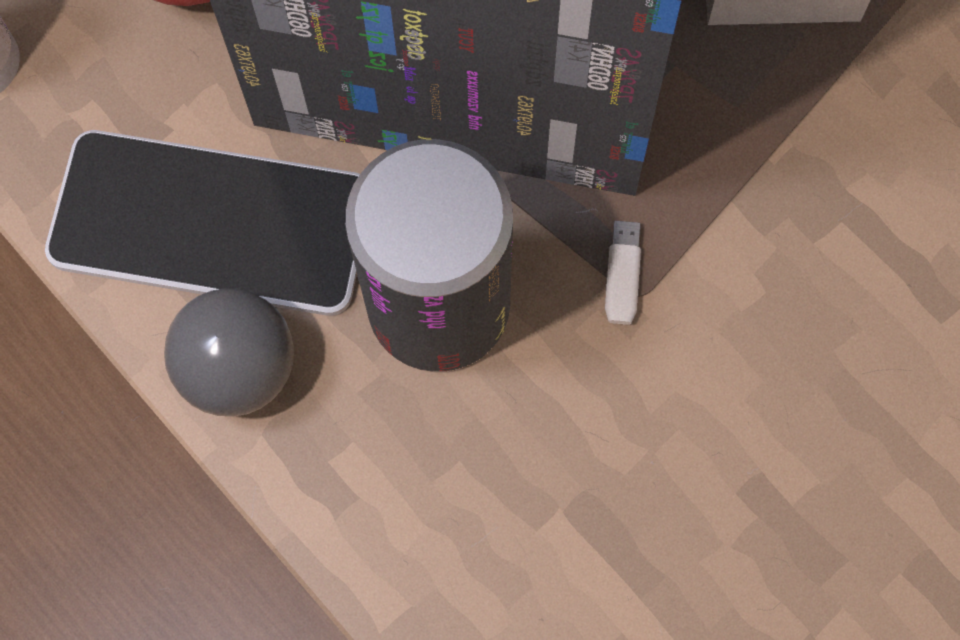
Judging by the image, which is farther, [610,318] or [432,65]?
[610,318]

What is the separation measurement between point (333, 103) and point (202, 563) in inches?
38.47

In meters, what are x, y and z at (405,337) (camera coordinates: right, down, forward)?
(-0.032, 0.007, 0.685)

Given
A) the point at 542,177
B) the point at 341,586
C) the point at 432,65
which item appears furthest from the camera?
the point at 542,177

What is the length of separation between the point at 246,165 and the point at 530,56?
179 millimetres

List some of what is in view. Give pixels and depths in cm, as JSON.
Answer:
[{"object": "phone", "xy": [204, 221], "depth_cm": 74.9}, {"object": "plug", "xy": [623, 273], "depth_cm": 73.8}]

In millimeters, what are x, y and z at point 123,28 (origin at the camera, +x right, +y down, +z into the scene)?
(-175, -143, 787)

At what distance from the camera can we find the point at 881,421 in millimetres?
727

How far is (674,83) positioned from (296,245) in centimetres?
19.8

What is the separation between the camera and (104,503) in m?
1.631

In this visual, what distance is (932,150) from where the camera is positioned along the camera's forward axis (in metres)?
0.765

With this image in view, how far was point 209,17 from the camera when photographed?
2.586 feet

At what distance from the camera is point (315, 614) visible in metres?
1.597

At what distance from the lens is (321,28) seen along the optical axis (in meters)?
0.652

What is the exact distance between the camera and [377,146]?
76.1cm

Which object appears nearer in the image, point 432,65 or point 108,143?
point 432,65

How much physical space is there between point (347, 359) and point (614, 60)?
0.198 m

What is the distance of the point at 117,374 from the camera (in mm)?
1670
